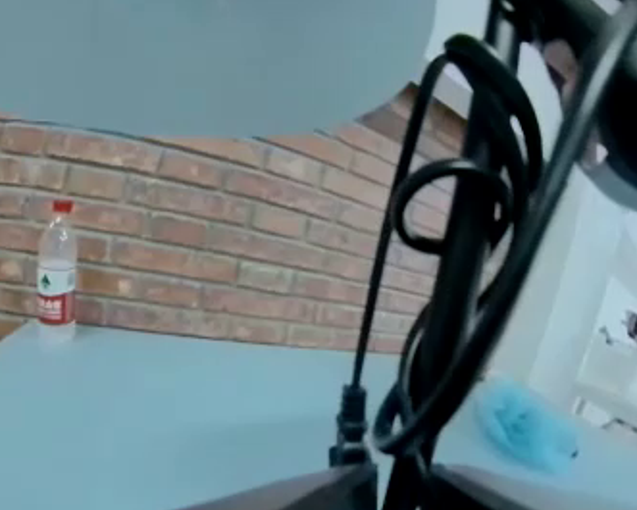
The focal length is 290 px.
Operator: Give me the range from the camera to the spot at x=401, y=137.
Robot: The depth is 69.5 centimetres.
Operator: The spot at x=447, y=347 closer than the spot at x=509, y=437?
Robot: yes
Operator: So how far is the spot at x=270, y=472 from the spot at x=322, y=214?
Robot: ~51.4 centimetres
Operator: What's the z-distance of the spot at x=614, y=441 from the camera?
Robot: Approximately 34.0 centimetres.
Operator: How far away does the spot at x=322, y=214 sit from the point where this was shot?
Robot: About 65.8 centimetres.
